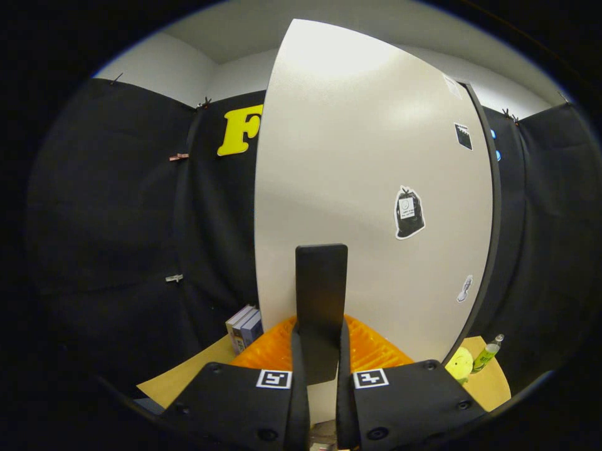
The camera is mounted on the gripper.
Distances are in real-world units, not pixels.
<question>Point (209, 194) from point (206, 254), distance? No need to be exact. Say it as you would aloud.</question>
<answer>three hundred nineteen millimetres</answer>
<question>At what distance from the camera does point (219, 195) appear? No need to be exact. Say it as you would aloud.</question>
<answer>eight hundred sixty-three millimetres</answer>
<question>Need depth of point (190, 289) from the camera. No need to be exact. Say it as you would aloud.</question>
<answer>nine hundred twelve millimetres</answer>
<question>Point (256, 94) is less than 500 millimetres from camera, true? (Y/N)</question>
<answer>N</answer>
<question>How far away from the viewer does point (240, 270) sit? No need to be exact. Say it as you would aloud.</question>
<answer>eight hundred sixty-seven millimetres</answer>
